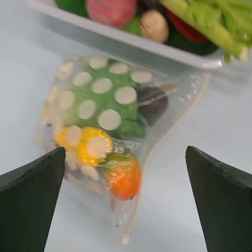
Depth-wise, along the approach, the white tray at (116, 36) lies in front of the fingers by 20 cm.
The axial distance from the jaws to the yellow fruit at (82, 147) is 7 cm.
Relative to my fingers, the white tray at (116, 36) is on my left.
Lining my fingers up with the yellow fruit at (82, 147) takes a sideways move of 6 cm to the left.
